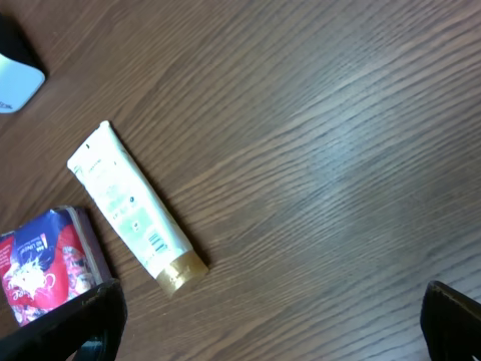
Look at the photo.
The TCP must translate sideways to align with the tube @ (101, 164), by 0.20 metres to the left.
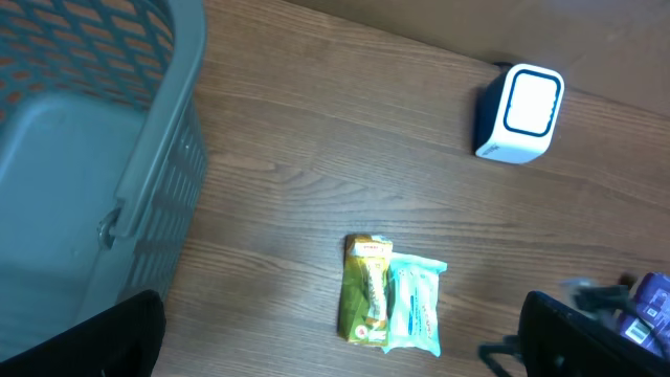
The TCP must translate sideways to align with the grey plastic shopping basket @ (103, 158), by 0.29 metres to the left.
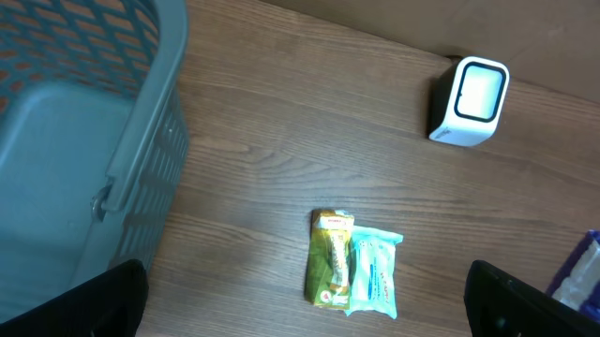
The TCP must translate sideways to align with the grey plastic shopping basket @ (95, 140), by 0.29 metres to the left.
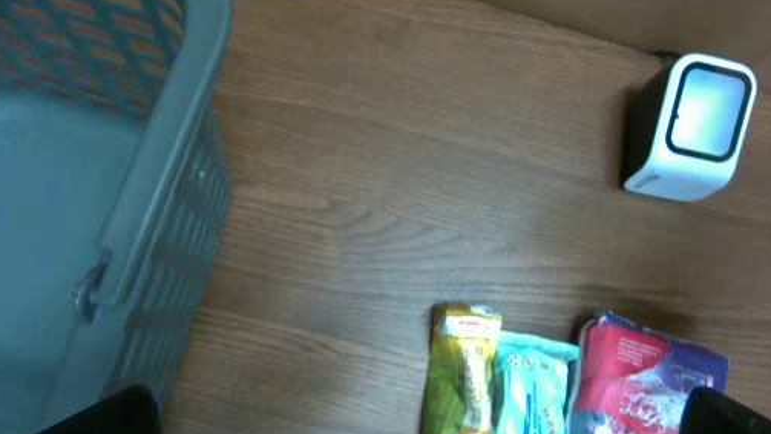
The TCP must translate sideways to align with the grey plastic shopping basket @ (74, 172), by 0.29 metres to the left.
